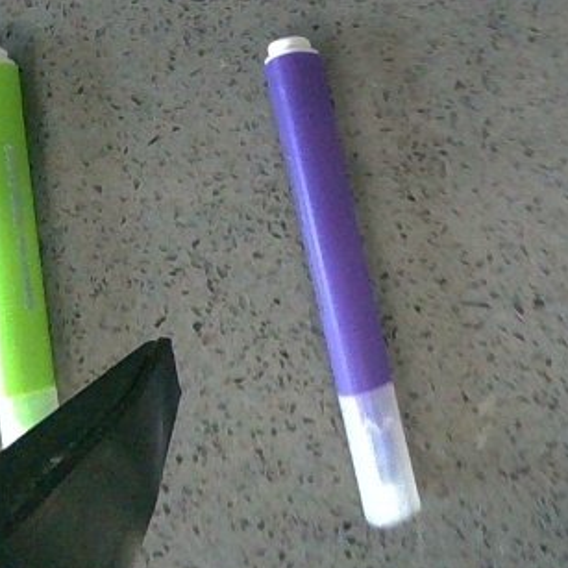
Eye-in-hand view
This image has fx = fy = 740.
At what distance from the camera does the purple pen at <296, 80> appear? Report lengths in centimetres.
19.4 centimetres

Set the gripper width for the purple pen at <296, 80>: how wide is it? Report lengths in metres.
0.014 metres

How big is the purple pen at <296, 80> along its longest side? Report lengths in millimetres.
132 millimetres

